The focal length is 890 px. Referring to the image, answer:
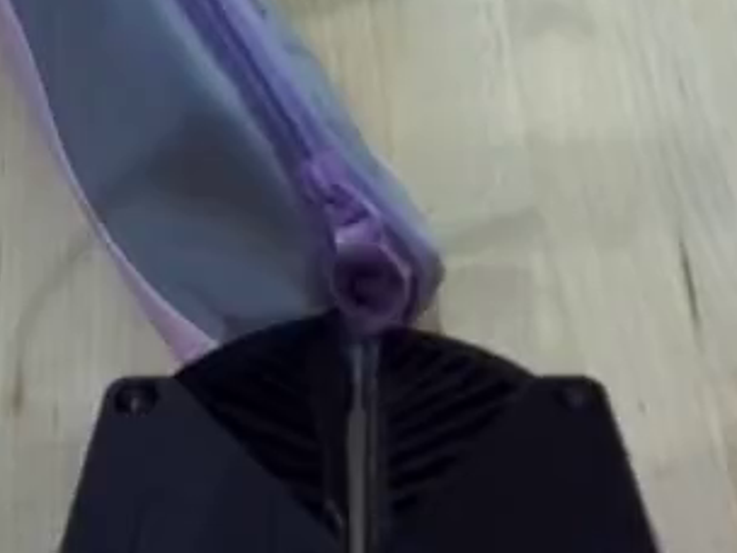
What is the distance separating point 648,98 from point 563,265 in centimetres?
7.0

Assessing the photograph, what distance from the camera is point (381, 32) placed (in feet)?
1.029

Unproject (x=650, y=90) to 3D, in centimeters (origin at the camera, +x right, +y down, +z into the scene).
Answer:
(9.8, -6.4, 30.8)

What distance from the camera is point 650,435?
0.270 meters

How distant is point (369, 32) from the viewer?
1.029ft

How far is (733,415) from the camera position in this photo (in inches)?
10.73

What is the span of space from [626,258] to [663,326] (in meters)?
0.024

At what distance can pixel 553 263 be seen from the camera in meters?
0.287

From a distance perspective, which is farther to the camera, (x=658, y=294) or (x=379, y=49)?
(x=379, y=49)

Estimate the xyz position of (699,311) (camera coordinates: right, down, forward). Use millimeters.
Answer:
(105, 11, 283)

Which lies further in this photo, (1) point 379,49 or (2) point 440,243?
(1) point 379,49

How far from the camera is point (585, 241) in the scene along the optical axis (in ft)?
0.951

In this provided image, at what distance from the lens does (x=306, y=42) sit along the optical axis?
1.022ft

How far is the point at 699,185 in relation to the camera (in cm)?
29.7

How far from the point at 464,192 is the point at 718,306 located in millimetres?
88

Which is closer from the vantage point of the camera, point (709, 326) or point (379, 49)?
point (709, 326)

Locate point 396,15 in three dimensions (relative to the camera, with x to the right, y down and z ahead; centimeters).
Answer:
(1.0, -9.4, 31.6)

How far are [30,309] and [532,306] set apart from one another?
159 millimetres

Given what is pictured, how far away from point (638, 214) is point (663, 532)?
0.100 meters

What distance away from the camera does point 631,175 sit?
297mm

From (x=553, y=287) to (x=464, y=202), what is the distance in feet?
0.132
